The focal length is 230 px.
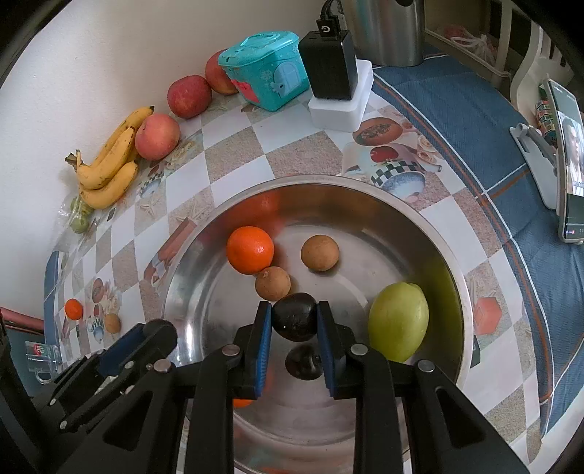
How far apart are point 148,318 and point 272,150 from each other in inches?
9.07

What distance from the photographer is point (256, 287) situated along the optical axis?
0.526 feet

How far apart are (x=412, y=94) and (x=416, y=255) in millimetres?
206

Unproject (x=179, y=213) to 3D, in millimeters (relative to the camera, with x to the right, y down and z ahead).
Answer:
(-127, -43, 230)

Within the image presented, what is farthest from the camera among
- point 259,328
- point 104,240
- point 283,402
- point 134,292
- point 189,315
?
point 104,240

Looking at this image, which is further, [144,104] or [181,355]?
[144,104]

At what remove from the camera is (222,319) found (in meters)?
0.181

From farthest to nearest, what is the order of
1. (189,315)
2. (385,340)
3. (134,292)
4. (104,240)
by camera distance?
(104,240) → (134,292) → (189,315) → (385,340)

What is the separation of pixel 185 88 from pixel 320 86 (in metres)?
0.222

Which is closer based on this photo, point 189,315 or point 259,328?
point 259,328

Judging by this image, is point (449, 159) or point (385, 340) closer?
point (385, 340)

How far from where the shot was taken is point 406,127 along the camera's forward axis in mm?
180

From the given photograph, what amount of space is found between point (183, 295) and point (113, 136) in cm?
32.7

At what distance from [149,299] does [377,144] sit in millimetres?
290

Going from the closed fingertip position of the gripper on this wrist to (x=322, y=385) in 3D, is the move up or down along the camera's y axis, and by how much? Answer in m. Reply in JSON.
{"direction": "down", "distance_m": 0.064}

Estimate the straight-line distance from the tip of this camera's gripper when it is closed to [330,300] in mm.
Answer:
42

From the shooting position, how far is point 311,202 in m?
0.165

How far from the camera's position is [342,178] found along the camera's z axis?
0.149 meters

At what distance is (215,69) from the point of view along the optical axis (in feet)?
0.763

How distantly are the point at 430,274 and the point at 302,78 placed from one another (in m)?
0.253

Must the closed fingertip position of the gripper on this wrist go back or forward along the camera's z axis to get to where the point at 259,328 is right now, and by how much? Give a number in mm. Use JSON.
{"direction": "back", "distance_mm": 38}

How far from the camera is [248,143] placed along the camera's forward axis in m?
0.229

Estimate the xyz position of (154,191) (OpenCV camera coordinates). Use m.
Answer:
(-0.188, -0.082, 0.259)

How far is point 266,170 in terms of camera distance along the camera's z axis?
0.685ft

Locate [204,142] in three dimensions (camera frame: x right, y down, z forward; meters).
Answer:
(-0.114, -0.144, 0.255)

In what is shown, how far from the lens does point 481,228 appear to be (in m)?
0.134

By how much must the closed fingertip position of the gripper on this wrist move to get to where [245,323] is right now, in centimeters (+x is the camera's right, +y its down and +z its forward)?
(-3.8, 2.3, 4.6)
